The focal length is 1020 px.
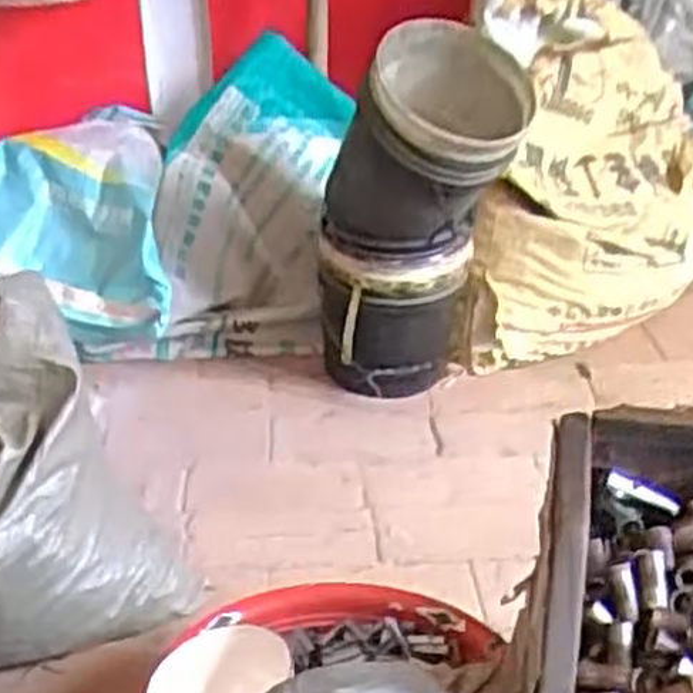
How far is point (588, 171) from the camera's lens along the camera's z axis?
1.779 meters

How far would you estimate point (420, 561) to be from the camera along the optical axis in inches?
48.80

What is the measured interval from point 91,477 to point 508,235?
85.2cm

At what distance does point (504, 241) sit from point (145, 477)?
2.210 feet

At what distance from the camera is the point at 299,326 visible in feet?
5.575

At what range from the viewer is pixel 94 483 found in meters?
1.011

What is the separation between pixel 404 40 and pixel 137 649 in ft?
2.837

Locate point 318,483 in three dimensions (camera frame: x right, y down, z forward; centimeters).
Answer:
(-3.9, 18.8, 140.1)

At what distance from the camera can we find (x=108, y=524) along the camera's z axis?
1.032 meters

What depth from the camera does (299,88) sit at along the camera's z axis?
1.621m

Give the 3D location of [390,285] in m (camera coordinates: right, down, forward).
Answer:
(0.060, -0.085, 1.489)

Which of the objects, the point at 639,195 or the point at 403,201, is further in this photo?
the point at 639,195

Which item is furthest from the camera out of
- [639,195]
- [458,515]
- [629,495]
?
[639,195]

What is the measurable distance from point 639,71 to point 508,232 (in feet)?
1.454

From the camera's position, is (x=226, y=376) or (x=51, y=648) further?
(x=226, y=376)

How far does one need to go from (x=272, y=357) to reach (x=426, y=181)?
461mm

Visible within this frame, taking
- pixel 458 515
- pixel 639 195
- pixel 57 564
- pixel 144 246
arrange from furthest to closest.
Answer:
pixel 639 195, pixel 144 246, pixel 458 515, pixel 57 564

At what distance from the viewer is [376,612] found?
98.0 centimetres

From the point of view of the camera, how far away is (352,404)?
158.6 centimetres

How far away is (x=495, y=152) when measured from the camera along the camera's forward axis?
131.3 centimetres

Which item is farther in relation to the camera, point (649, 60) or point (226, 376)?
point (649, 60)

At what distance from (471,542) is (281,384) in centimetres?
48.8

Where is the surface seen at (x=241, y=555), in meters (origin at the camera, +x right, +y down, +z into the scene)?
(-0.130, 0.260, 1.249)
